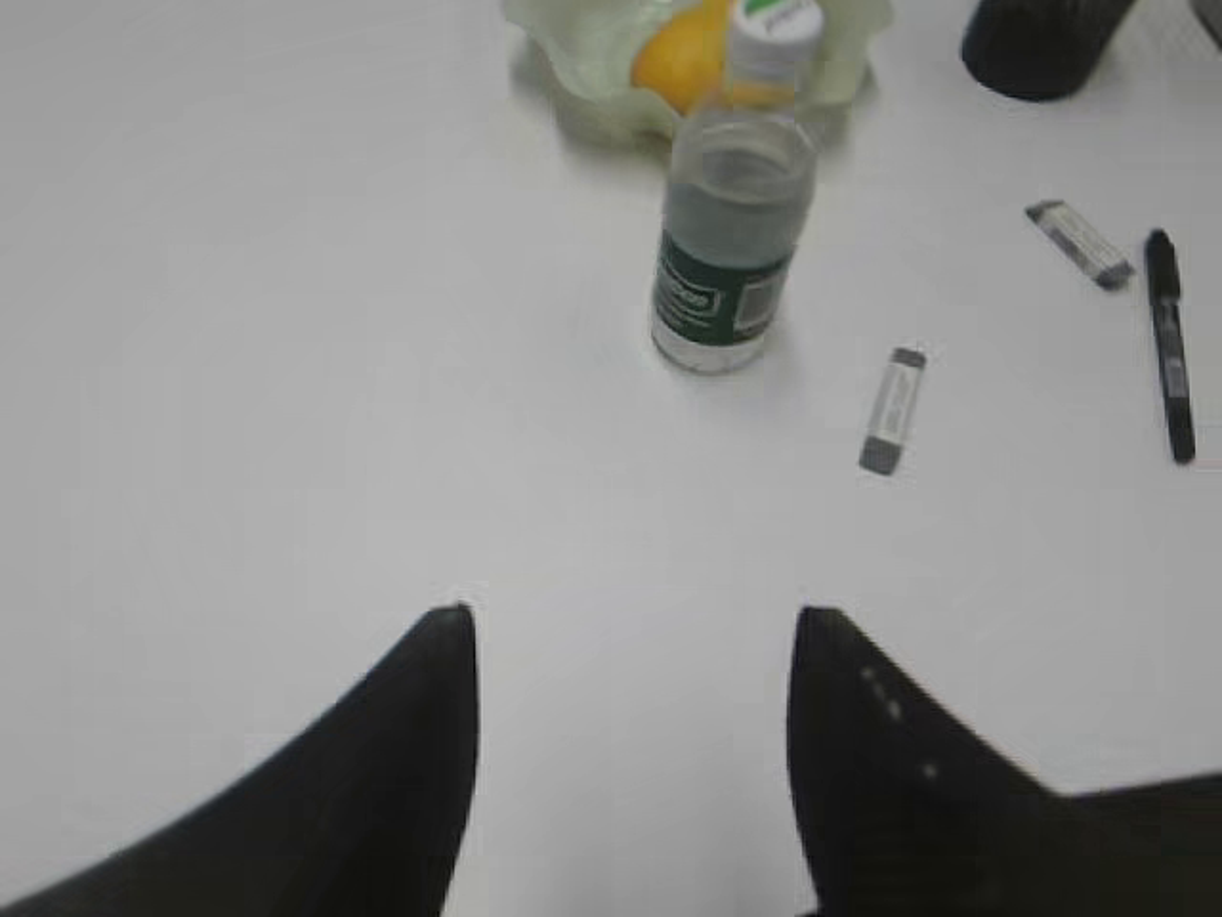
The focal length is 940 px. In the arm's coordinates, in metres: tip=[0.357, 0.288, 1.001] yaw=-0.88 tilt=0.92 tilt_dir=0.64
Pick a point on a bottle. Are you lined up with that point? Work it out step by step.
Bottle: at (739, 186)
Where the gripper would land if lowered vertically: (574, 890)
Offset right in the image ≈ 0.051 m
Offset up in the image ≈ 0.222 m
Image right, in the arm's axes = (cos(yaw), sin(yaw)) = (cos(-0.88), sin(-0.88)) = (0.637, -0.771)
Image up, in the arm's axes = (-sin(yaw), cos(yaw)) = (0.771, 0.637)
Move = offset right × image right + offset up × image up = 0.051 × (0.637, -0.771) + 0.222 × (0.771, 0.637) = (0.204, 0.102) m
New position = tip + move = (0.357, 0.288) + (0.204, 0.102) = (0.561, 0.390) m
Length of the move = √(0.204² + 0.102²) = 0.228 m
Lined up (within 0.02 m)? 0.228 ≥ 0.02, so no
